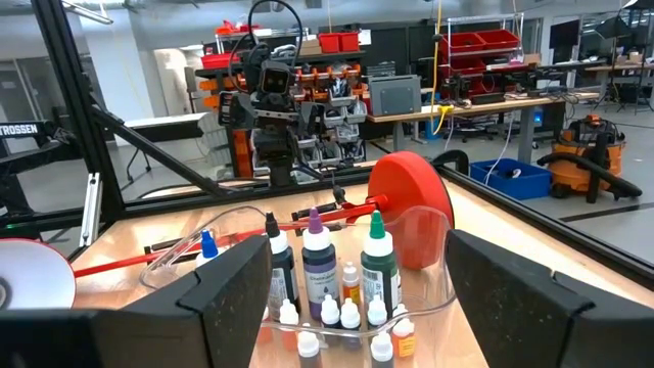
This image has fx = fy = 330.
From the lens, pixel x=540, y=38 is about 4.94 m away.
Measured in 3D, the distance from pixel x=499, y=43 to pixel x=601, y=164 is 3.02 m.
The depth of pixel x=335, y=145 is 2.62 m.
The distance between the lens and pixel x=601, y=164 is 2.54 m.
